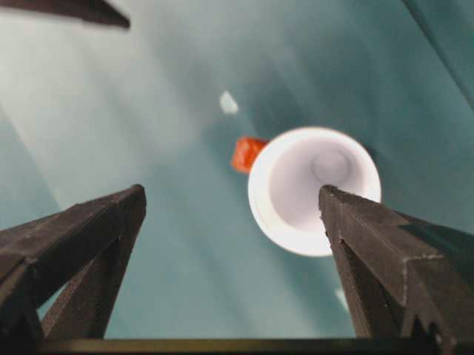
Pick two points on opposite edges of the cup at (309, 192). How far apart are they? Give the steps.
Real size ≈ 8.0 cm
Edges: (298, 129), (320, 256)
Size in the image = √((320 - 298)² + (256 - 129)²) = 129 px
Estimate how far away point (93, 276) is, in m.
0.101
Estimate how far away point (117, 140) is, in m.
0.408
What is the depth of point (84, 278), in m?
0.098
